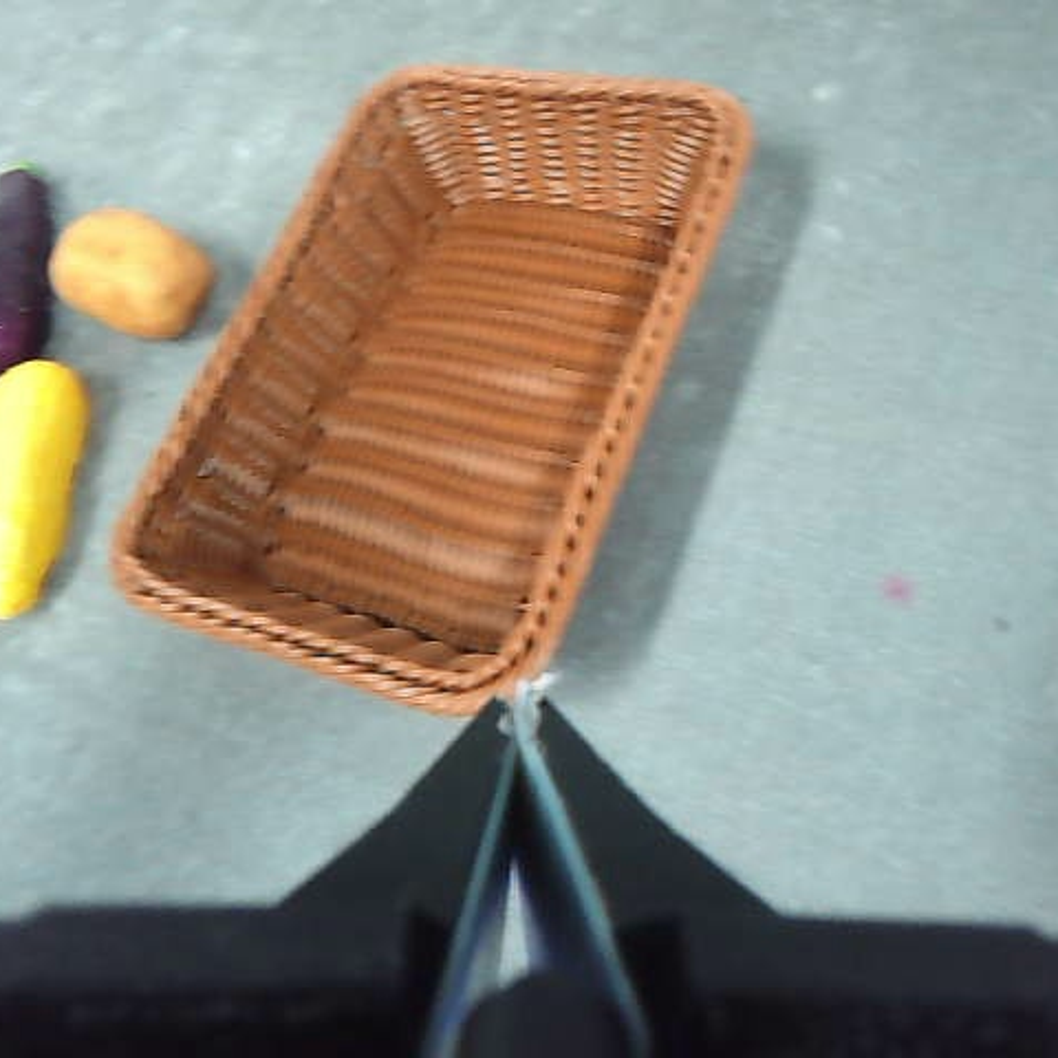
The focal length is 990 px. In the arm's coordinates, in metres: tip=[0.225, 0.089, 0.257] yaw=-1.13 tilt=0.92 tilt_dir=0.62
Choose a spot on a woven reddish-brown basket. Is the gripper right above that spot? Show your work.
Woven reddish-brown basket: pixel (384, 479)
Spot straight below the gripper: (685, 955)
Error right in the picture ≈ -0.120 m
Error up in the picture ≈ 0.199 m
Picture right, in the arm's axes = (cos(yaw), sin(yaw)) = (cos(-1.13), sin(-1.13)) = (0.427, -0.904)
Picture up, in the arm's axes = (-sin(yaw), cos(yaw)) = (0.904, 0.427)
Move = error right × picture right + error up × picture up = -0.120 × (0.427, -0.904) + 0.199 × (0.904, 0.427) = (0.129, 0.193) m
Goal = tip + move = (0.225, 0.089) + (0.129, 0.193) = (0.354, 0.282) m
Length of the move = √(0.129² + 0.193²) = 0.232 m
Lined up (within 0.02 m)? 0.232 ≥ 0.02, so no
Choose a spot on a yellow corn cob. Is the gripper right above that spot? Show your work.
Yellow corn cob: pixel (31, 435)
Spot straight below the gripper: (685, 955)
Error right in the picture ≈ -0.294 m
Error up in the picture ≈ 0.233 m
Picture right, in the arm's axes = (cos(yaw), sin(yaw)) = (cos(-1.13), sin(-1.13)) = (0.427, -0.904)
Picture up, in the arm's axes = (-sin(yaw), cos(yaw)) = (0.904, 0.427)
Move = error right × picture right + error up × picture up = -0.294 × (0.427, -0.904) + 0.233 × (0.904, 0.427) = (0.085, 0.365) m
Goal = tip + move = (0.225, 0.089) + (0.085, 0.365) = (0.310, 0.454) m
Length of the move = √(0.085² + 0.365²) = 0.375 m
Lined up (within 0.02 m)? 0.375 ≥ 0.02, so no
